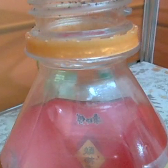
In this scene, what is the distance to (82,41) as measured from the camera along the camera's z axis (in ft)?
0.23

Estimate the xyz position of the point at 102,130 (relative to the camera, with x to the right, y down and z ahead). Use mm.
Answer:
(5, 13, 69)

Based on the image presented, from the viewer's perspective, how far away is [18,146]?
72 millimetres

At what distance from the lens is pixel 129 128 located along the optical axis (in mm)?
71

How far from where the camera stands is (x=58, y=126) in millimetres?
70

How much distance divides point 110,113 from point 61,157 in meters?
0.02

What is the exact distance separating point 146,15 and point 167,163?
32.52 inches

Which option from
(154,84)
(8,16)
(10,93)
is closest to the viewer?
(8,16)

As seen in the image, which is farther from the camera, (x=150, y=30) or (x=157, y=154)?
(x=150, y=30)

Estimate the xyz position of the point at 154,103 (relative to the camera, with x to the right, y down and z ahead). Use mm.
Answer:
(172, 48, 586)

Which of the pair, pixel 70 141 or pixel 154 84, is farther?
pixel 154 84

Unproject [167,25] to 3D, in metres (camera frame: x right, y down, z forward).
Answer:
(0.281, -0.197, 0.806)

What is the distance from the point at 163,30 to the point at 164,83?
0.763 ft

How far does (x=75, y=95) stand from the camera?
74 mm

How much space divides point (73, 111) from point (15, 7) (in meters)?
0.54

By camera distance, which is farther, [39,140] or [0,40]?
[0,40]

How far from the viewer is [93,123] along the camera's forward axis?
0.230ft

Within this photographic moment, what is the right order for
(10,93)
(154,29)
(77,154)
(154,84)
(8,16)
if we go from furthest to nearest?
(154,29), (154,84), (10,93), (8,16), (77,154)

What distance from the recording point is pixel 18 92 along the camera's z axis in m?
0.63

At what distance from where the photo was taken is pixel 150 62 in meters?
0.89

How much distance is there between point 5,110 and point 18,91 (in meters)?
0.06

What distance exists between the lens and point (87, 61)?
0.237 feet

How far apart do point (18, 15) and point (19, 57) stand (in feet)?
0.33
